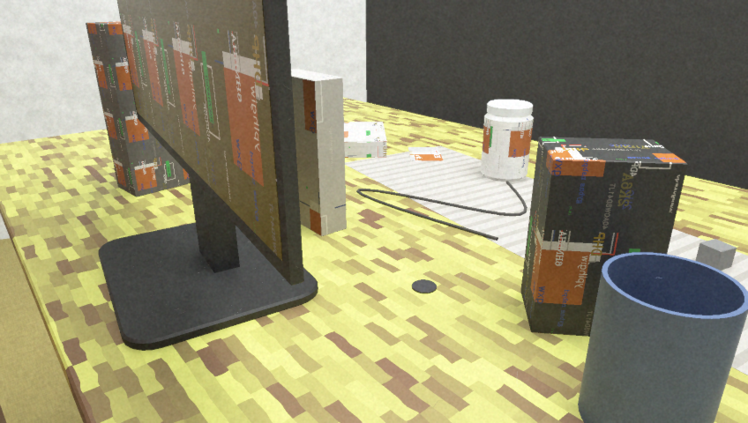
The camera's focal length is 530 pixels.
1. Estimate how far from the lens the jar at column 506, row 140 is. Answer in metres.
0.753 meters.
2. Estimate the distance from the camera to the card at column 425, row 154. Answer in metres.
0.914 meters.
3. Is the mug at column 661, row 345 further away from the camera than the spot at column 361, row 144? Reply YES or NO.
NO.
